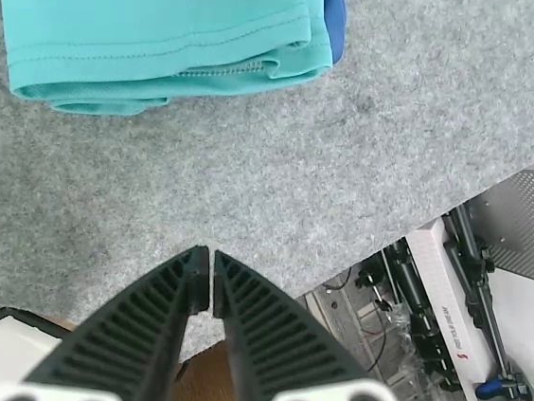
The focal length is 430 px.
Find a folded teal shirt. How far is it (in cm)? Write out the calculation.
Pixel: (155, 28)
Edge pixels: (5, 38), (344, 38)
Apparent size = 344 - 5 = 339 px
True size: about 16.3 cm
Depth = focal length * true size / apparent size = 430 * 16.3 / 339 = 20.7 cm
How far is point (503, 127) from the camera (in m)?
0.33
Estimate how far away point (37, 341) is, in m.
0.25
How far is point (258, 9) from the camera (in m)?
0.19
